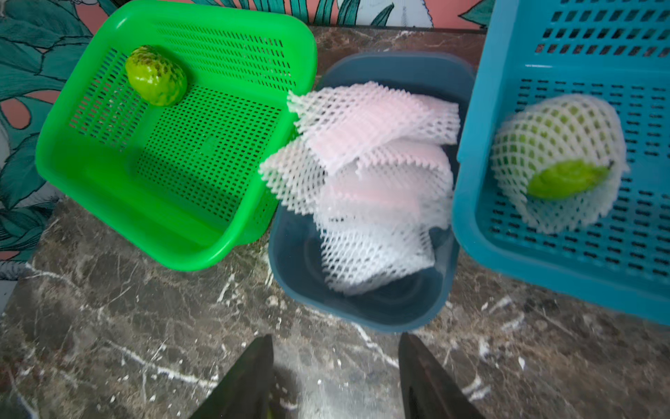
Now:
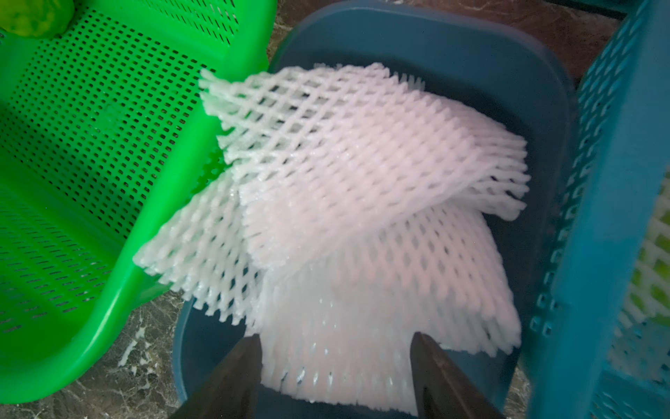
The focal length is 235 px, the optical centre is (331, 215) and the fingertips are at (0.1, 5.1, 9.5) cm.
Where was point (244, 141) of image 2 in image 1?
[308, 121]
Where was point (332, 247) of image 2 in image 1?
[356, 152]
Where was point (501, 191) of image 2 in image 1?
[444, 128]
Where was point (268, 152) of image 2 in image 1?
[319, 125]
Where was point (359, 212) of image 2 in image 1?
[366, 137]
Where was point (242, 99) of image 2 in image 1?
[305, 102]
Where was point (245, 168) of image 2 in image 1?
[309, 133]
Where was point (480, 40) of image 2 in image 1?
[427, 62]
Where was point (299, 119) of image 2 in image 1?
[333, 109]
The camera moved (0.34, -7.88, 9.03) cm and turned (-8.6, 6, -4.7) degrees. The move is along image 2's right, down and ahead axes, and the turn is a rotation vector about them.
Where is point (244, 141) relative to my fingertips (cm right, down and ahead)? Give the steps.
Match in image 1: (308, 121)
Lens distortion: small, but non-square pixels can throw off triangulation
Depth by eye ~ 9.9 cm
Right of the camera ~ -3.7 cm
Down from the camera ~ -2.9 cm
From the fingertips = (right, down, depth) - fingertips = (-3.7, -2.9, 9.9) - (0.1, 5.1, 9.5) = (-3.8, -8.0, 0.4) cm
If I closed now, would that point be between the fingertips? no
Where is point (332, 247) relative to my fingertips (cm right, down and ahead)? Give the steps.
Match in image 1: (356, 152)
Lens distortion: small, but non-square pixels can throw off triangulation
Depth by eye ~ 8.9 cm
Right of the camera = (x - centre x) * depth / focal length = (332 - 331) * 8.9 / 235 = 0.0 cm
Down from the camera = (y - centre y) * depth / focal length = (247 - 215) * 8.9 / 235 = 1.2 cm
From the fingertips = (right, down, depth) - fingertips = (0.0, 1.2, 8.9) - (0.1, 5.1, 9.5) = (-0.1, -3.9, -0.6) cm
If I closed now, would that point be between the fingertips? no
